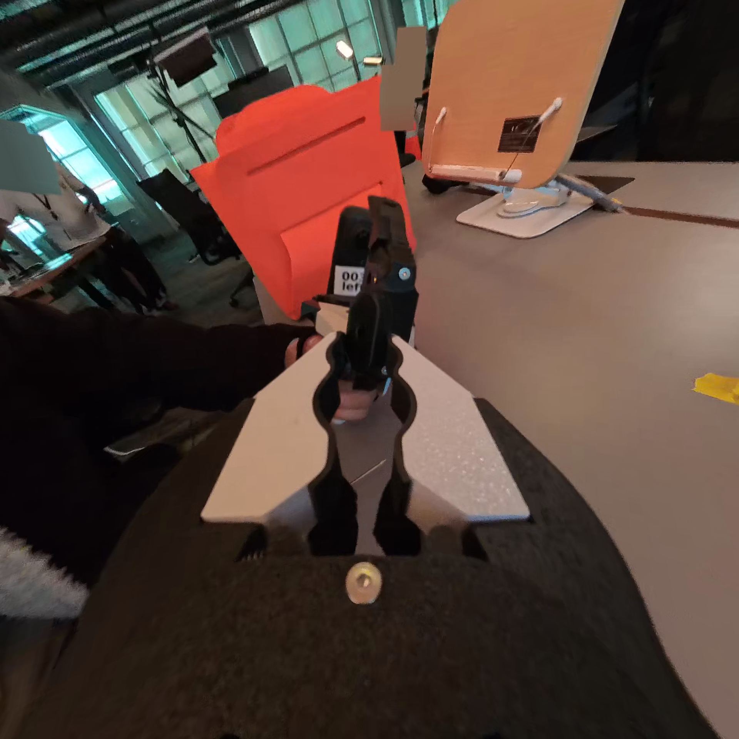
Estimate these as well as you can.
What's the range from the camera to point (204, 282)?
366.3 cm
Can you see whether point (15, 276) or point (124, 412) is farther from the camera?
Point (15, 276)
Depth reading at the grey table at pixel (560, 360)?
32.6 cm
how much further back is point (51, 527) compared to point (326, 565)
20.5 cm
Depth of point (542, 53) from the viewer?
38.5 cm
